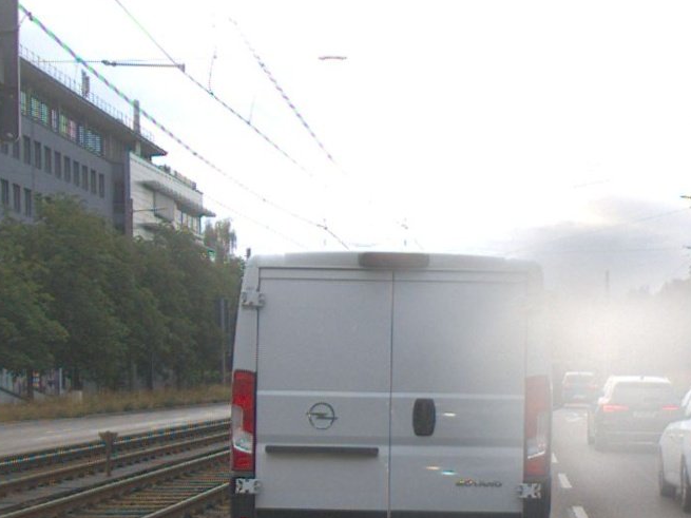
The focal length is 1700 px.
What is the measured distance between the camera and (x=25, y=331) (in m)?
75.4

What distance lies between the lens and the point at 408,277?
9966 mm

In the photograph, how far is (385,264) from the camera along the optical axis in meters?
9.97

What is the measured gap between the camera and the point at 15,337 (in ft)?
242

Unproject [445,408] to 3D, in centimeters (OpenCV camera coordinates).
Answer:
(58, 83, 986)

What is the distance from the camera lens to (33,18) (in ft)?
89.2

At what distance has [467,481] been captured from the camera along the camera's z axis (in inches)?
387

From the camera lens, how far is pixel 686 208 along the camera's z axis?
66129mm

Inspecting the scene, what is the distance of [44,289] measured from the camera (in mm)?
75376

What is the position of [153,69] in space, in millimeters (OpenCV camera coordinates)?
(-2726, -2590, 25081)

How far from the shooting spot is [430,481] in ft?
32.3
